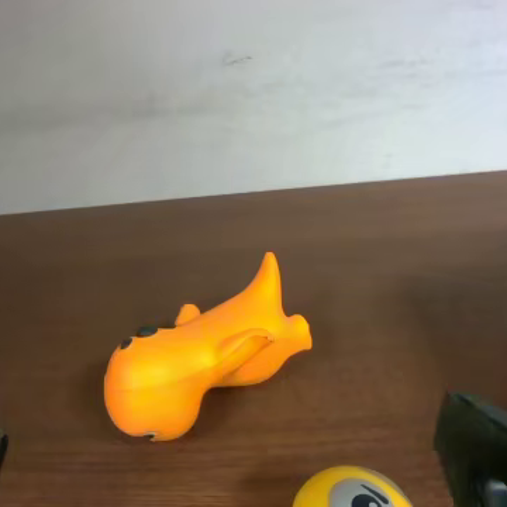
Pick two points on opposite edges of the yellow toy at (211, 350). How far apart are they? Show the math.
Actual size ≈ 12.7 cm
Edges: (110, 413), (282, 308)
Size in pixels = sqrt((282 - 110)^2 + (413 - 308)^2) = 202 px
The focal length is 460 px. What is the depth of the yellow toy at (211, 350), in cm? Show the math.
Depth = focal length * actual size / size in pixels = 460 * 12.7 / 202 = 28.9 cm
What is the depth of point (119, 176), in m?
0.618
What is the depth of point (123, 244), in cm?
53.4
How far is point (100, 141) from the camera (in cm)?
59.5
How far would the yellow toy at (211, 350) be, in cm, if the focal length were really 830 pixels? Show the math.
Depth = focal length * actual size / size in pixels = 830 * 12.7 / 202 = 52.2 cm
